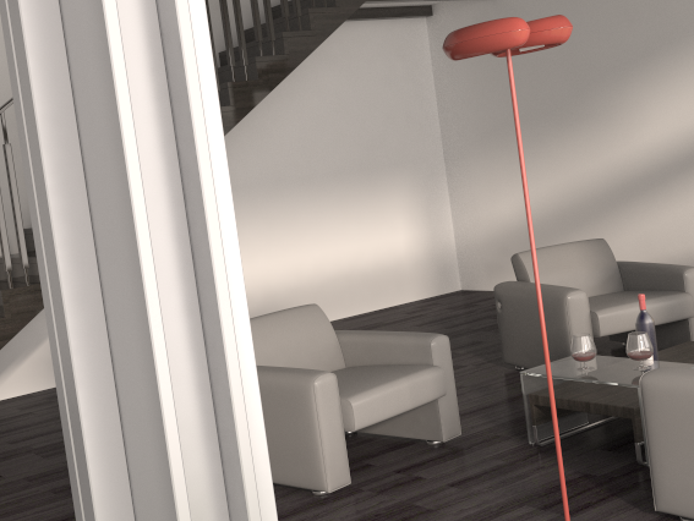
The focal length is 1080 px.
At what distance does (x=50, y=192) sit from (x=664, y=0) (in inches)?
304

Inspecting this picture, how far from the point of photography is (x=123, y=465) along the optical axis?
144cm

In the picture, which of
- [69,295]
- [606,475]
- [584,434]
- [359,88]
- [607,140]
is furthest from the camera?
[359,88]

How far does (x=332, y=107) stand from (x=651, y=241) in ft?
9.96

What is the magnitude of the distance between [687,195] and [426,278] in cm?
283

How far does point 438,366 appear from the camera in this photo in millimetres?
5212

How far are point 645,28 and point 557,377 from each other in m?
4.52

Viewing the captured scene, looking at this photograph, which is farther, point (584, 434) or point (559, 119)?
point (559, 119)

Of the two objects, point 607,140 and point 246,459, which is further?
point 607,140

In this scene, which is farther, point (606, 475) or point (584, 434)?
point (584, 434)

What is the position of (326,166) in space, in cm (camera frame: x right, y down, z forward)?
(-19, -85, 978)

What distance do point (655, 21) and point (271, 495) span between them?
7.67 metres

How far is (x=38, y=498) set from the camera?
527 cm

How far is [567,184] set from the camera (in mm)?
9413

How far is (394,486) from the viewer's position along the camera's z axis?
4.76m

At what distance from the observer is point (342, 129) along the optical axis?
32.4ft

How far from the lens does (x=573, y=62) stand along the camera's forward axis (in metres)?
9.13

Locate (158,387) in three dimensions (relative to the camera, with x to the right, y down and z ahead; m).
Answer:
(-0.23, 0.16, 1.33)

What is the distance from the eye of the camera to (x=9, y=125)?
806 cm

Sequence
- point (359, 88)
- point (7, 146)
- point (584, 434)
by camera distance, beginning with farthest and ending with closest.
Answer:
point (359, 88) > point (7, 146) > point (584, 434)

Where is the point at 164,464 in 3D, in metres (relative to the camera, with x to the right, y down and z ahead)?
(-0.23, 0.25, 1.35)

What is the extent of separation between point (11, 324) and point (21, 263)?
41 cm

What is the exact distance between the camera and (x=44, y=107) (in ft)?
4.52
